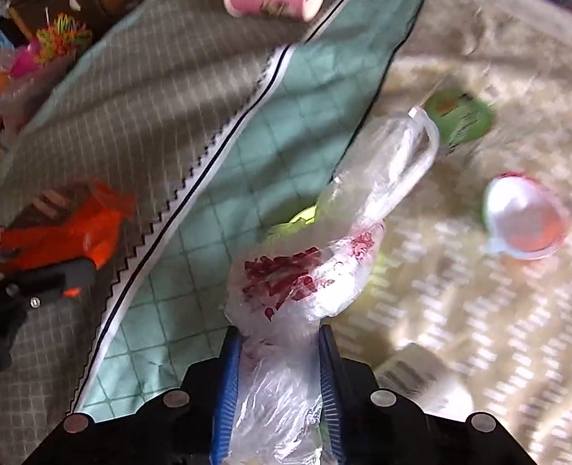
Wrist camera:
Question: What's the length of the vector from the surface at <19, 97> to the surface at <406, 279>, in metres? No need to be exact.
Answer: Around 0.92 m, point to point.

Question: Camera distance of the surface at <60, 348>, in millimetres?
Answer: About 190 mm.

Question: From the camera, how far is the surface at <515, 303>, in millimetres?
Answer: Around 172 mm.

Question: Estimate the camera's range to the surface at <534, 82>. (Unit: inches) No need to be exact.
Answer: 9 in.

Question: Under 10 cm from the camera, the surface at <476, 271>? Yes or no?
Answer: No.

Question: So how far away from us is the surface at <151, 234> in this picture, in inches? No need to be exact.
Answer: The surface at <151, 234> sits about 8 in away.

